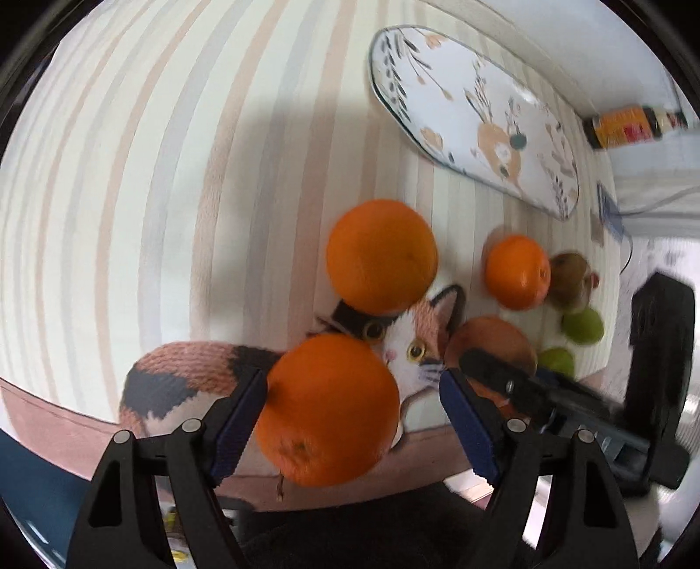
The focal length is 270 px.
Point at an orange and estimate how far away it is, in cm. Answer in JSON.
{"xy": [383, 250], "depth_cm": 12.9}
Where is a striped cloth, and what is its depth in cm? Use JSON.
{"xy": [188, 152], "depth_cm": 12.8}
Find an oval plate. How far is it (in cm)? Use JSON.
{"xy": [472, 117], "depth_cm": 18.0}
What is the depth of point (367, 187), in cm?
16.6
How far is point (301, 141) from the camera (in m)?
0.149
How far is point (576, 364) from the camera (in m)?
0.285
